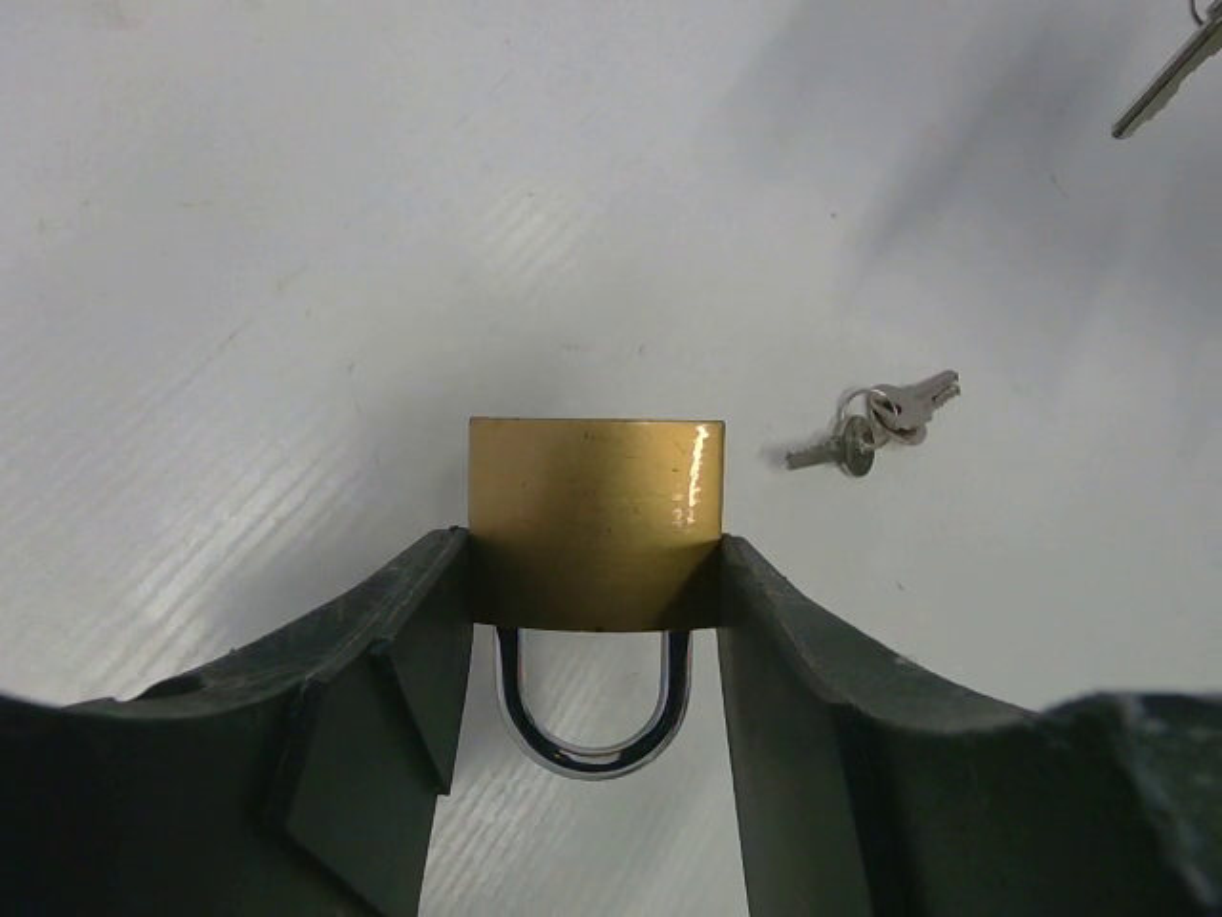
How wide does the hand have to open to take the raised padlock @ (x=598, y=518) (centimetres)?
5 cm.
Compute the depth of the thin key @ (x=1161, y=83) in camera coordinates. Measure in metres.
0.15 m.
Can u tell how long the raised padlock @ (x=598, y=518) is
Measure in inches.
3 in.
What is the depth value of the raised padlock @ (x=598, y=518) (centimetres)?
14 cm.
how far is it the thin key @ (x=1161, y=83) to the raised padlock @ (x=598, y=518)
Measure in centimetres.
14 cm.
